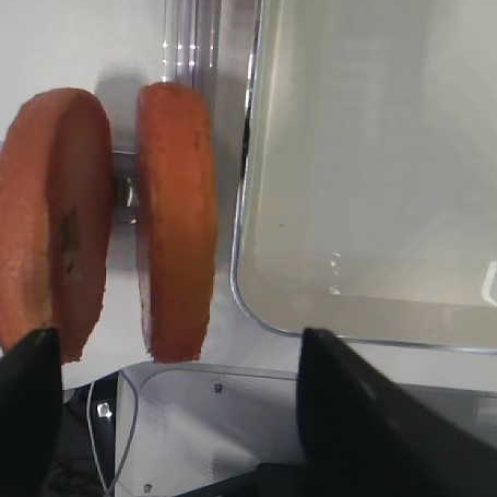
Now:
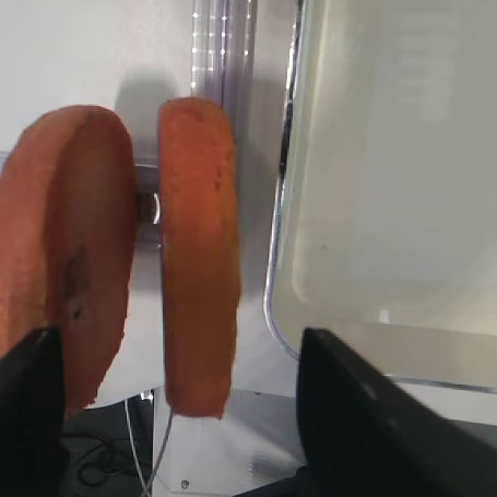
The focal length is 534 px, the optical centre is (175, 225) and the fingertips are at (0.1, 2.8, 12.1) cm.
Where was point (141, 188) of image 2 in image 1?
[117, 172]
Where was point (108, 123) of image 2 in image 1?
[93, 105]
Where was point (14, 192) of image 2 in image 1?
[19, 153]
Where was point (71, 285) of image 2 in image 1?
[66, 240]
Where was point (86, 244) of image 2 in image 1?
[77, 207]
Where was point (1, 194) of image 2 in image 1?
[7, 155]
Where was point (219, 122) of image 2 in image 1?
[194, 99]
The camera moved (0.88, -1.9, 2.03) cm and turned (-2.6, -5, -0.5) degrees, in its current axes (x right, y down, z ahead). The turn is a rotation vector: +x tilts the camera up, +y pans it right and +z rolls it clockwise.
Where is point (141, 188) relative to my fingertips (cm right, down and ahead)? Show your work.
Match in image 1: (117, 172)
Lens distortion: small
With the camera's turn undone = (117, 172) rotated by (2.6, 5, 0.5) degrees = (164, 147)
Disparity in y = 147 − 188 = -41 px
Pixels from centre = 147 − 225 = -78 px
Depth = (focal length × move down − pixels from centre × move ahead) ÷ disparity = (534 × (-1.9) − (-78) × 2.03) ÷ (-41) = (-1014.6 − (-158.34)) ÷ (-41) = -856.26 ÷ (-41) = 20.9 cm
Right of the camera = (x − centre x) × depth ÷ focal length = (141 − 175) × 20.9 ÷ 534 = -1.3 cm
Down from the camera = (y − centre y) × depth ÷ focal length = (188 − 225) × 20.9 ÷ 534 = -1.4 cm
From the fingertips = (right, down, depth) − fingertips = (-1.3, -1.4, 20.9) − (0.1, 2.8, 12.1) = (-1.4, -4.2, 8.8) cm
If I closed now, would that point be between the fingertips? no
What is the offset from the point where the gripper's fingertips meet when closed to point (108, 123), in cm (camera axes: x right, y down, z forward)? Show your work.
Match in image 1: (93, 105)
Lens distortion: small
With the camera's turn undone = (93, 105) rotated by (2.6, 5, 0.5) degrees = (141, 80)
Disparity in y = 80 − 123 = -43 px
Pixels from centre = 80 − 225 = -145 px
Depth = (focal length × move down − pixels from centre × move ahead) ÷ disparity = (534 × (-1.9) − (-145) × 2.03) ÷ (-43) = (-1014.6 − (-294.35)) ÷ (-43) = -720.25 ÷ (-43) = 16.8 cm
Right of the camera = (x − centre x) × depth ÷ focal length = (108 − 175) × 16.8 ÷ 534 = -2.1 cm
Down from the camera = (y − centre y) × depth ÷ focal length = (123 − 225) × 16.8 ÷ 534 = -3.2 cm
From the fingertips = (right, down, depth) − fingertips = (-2.1, -3.2, 16.8) − (0.1, 2.8, 12.1) = (-2.2, -6.0, 4.7) cm
If I closed now, would that point be between the fingertips? no
